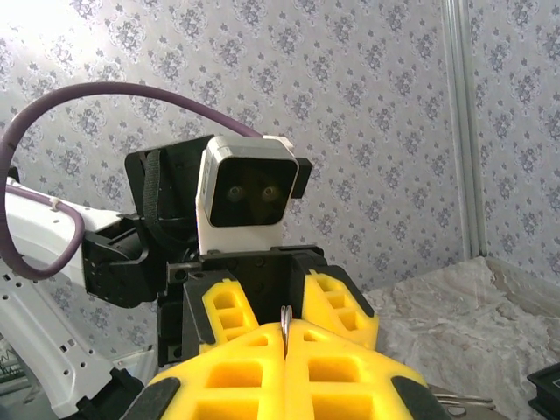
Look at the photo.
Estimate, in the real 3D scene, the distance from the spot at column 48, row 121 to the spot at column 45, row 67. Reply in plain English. ~9.3 cm
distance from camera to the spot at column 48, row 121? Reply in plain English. Its depth is about 62.7 cm.
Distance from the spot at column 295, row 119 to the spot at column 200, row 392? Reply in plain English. The distance is about 68.5 cm.
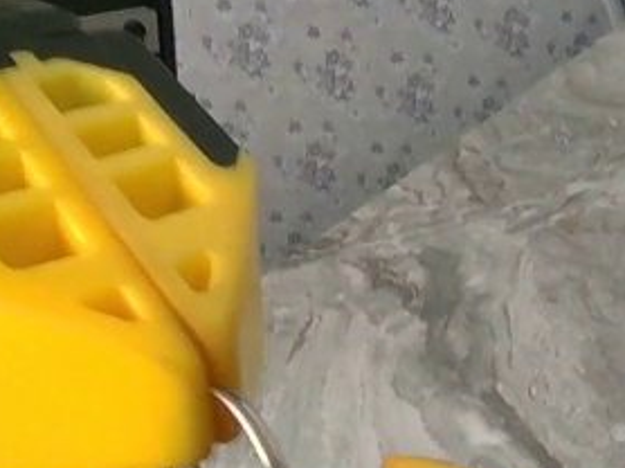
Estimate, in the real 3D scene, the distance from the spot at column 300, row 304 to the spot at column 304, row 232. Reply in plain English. ~14.0 cm
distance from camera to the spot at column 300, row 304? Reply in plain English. Its depth is about 71.3 cm.
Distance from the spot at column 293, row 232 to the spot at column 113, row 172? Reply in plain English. The distance is about 71.9 cm.
